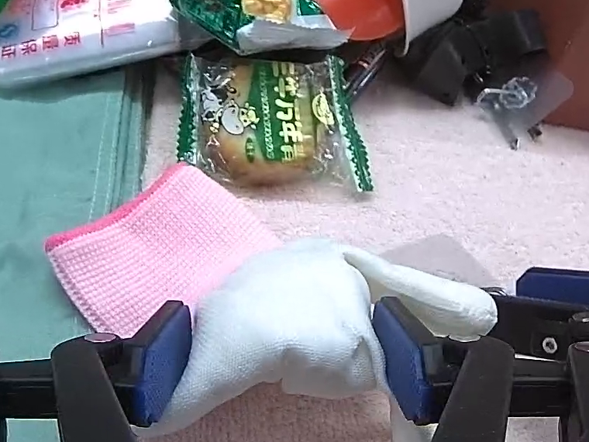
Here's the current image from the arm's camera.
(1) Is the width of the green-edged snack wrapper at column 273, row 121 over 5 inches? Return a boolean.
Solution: False
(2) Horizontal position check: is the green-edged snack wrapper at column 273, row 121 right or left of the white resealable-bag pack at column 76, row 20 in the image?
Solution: right
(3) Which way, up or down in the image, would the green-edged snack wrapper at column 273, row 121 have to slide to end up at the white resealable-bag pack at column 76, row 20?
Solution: up
